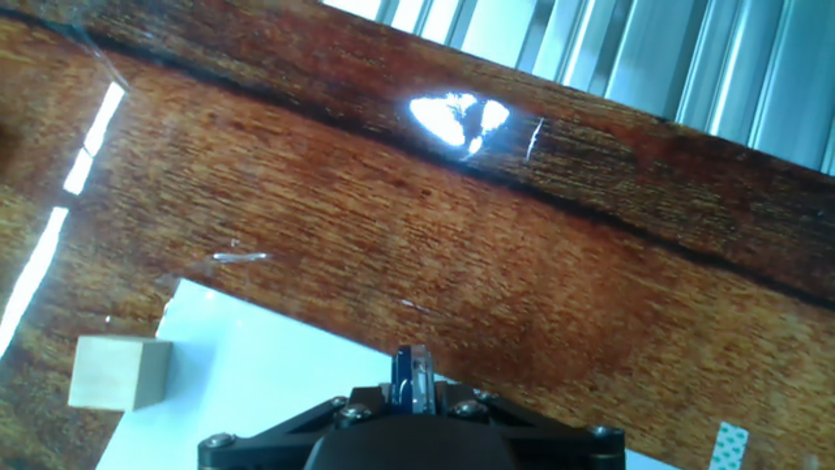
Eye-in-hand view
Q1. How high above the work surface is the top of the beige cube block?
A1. 3.0cm

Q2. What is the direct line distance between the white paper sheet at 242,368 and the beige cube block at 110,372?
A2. 5.7cm

